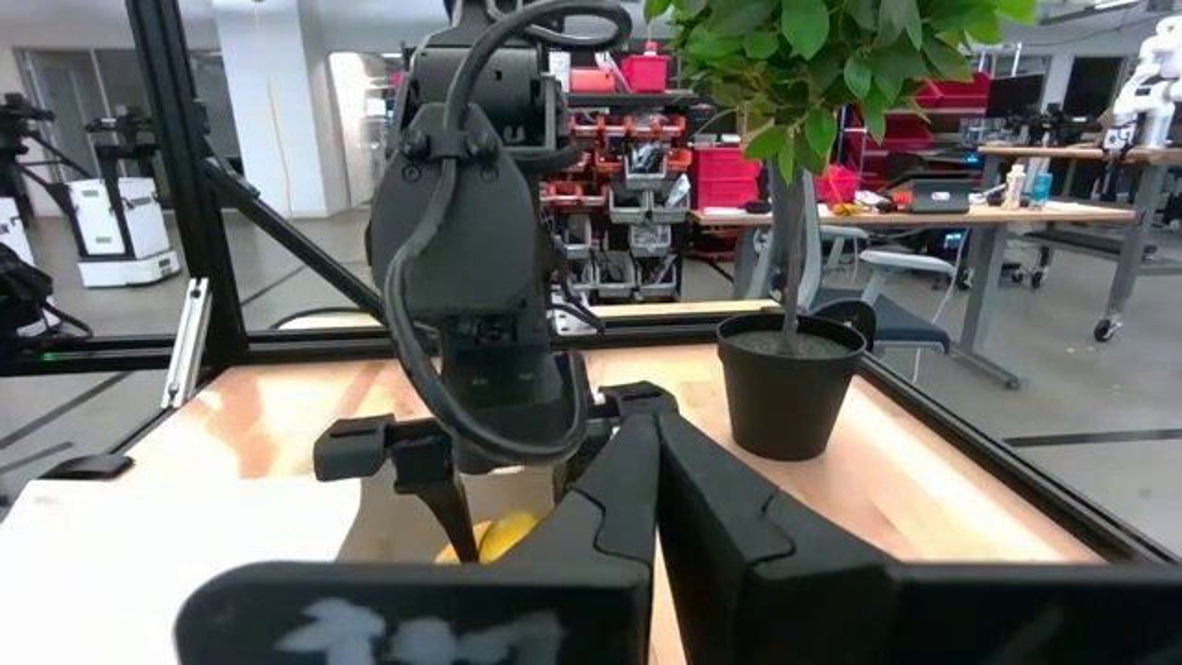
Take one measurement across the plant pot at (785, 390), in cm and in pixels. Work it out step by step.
Real size ≈ 9.3 cm
Edge pixels: (726, 387), (846, 387)
Size in pixels = 846 - 726 = 120 px
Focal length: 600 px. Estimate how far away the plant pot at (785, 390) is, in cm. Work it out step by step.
Depth = focal length · real size / size in pixels = 600 · 9.3 / 120 = 46.5 cm
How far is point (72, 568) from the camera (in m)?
0.353
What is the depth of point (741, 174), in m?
2.586
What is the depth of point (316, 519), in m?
0.400
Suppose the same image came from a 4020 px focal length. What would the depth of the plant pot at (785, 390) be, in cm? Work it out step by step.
Depth = focal length · real size / size in pixels = 4020 · 9.3 / 120 = 311.6 cm
